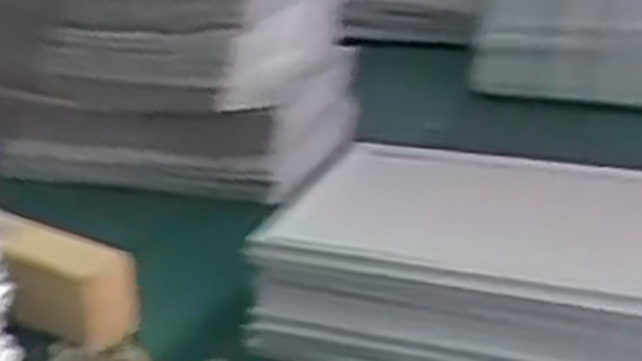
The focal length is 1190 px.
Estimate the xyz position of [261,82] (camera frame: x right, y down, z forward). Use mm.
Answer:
(-55, -90, 1108)

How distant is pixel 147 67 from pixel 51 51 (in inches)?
5.55

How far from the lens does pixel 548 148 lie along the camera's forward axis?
54.98 inches

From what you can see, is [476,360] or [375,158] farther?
[375,158]

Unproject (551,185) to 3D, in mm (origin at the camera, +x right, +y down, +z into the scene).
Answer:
(171, 5, 912)

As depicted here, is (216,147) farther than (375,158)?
Yes

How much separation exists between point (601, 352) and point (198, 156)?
47.1 cm

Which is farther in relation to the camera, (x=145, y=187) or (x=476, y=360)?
(x=145, y=187)

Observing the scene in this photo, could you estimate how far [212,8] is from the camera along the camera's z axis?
1.050 meters

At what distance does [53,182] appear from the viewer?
3.848ft

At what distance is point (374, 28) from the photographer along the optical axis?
1.569 metres

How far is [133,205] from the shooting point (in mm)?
1143

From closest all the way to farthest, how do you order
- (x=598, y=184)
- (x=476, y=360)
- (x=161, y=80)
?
(x=476, y=360) → (x=598, y=184) → (x=161, y=80)

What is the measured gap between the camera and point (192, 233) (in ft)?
3.699

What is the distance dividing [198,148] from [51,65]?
0.193 meters

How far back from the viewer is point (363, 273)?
2.623 feet

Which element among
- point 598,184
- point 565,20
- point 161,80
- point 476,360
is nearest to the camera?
point 476,360

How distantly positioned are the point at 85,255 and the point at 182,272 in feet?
0.946

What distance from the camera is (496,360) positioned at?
2.569 feet

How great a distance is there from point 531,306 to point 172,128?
451 mm

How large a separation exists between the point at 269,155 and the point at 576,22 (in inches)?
16.63

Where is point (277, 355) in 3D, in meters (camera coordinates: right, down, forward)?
(-0.031, 0.125, 0.844)

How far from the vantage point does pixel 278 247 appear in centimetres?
81.2
